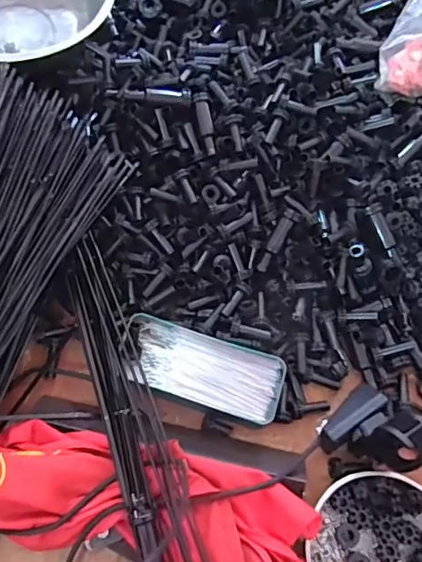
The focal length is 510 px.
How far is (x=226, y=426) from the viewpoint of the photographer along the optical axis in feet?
1.563

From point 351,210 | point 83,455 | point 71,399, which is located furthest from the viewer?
point 351,210

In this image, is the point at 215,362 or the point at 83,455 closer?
the point at 83,455

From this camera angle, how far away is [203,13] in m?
0.606

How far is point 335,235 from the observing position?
505 millimetres

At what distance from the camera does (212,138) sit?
511mm

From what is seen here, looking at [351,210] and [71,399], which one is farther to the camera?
[351,210]

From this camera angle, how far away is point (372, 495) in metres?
0.458

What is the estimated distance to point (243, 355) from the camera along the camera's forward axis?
19.14 inches

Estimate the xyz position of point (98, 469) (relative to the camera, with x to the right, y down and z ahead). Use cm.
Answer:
(-9.6, 16.1, 42.6)

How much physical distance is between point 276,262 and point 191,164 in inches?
5.10

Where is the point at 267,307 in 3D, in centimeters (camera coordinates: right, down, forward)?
(5.5, 2.6, 50.6)

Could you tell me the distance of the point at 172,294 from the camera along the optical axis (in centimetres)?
50.9

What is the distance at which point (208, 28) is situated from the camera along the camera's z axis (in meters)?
0.592

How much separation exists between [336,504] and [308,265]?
8.67 inches

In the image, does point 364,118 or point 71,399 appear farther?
point 364,118

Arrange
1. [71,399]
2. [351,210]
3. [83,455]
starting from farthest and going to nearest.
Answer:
[351,210]
[71,399]
[83,455]

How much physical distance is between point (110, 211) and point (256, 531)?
1.088 ft

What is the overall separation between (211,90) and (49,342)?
1.000ft

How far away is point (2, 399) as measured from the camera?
45.8cm

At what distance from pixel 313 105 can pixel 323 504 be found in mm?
381

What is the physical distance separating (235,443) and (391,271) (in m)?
0.219

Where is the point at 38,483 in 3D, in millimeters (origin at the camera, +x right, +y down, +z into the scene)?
(-140, 164, 402)
